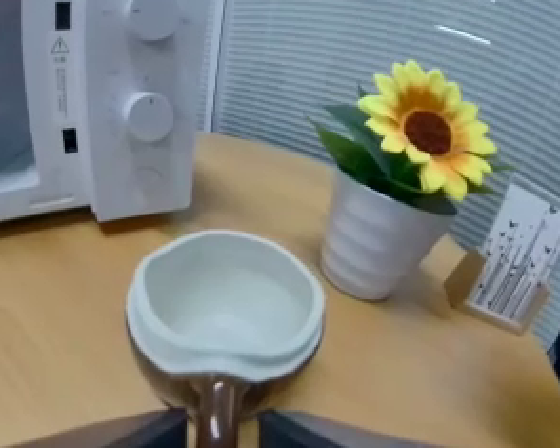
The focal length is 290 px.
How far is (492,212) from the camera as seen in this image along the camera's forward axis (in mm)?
656

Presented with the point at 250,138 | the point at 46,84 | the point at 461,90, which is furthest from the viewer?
the point at 250,138

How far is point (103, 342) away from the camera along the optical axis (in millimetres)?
149

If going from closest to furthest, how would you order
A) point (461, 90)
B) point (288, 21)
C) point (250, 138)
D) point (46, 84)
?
point (46, 84), point (461, 90), point (288, 21), point (250, 138)

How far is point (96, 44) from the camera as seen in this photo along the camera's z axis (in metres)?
0.17

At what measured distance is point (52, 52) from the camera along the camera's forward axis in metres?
0.17

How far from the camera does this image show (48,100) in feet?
0.60

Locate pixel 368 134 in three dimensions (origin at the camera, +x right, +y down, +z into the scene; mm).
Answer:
(58, -59, 189)

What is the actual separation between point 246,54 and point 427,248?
0.89 meters

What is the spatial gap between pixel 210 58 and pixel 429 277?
956 mm

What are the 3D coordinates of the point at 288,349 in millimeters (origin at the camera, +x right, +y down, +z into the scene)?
(5, 51, 110)

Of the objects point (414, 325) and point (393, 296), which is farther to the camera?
point (393, 296)

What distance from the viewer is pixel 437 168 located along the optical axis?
0.17 m

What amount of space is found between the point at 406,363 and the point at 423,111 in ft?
0.60

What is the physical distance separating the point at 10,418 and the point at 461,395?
0.30 metres

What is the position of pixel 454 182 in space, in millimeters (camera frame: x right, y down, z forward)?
(110, -28, 174)

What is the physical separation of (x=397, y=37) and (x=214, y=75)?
0.58 m

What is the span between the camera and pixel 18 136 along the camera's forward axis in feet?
0.76

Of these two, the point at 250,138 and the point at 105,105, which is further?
the point at 250,138

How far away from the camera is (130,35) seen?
0.580 feet

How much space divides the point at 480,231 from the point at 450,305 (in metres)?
0.52

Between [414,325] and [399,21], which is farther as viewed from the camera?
[399,21]

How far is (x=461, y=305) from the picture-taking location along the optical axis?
0.904 ft
